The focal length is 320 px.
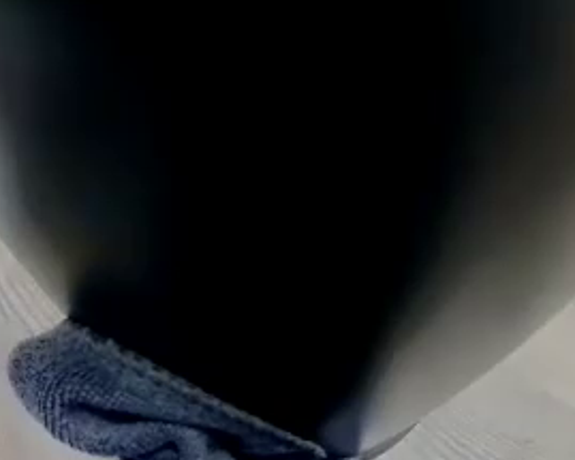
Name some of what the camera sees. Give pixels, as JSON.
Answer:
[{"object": "blue-grey cloth", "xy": [99, 384]}]

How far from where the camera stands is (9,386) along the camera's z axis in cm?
14.9

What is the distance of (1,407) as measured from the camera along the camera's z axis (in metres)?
0.137

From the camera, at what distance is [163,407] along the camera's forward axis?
84 mm

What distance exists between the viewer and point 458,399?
0.174 meters

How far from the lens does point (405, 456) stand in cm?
14.8

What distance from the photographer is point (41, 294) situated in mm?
208

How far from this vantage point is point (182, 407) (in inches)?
3.30
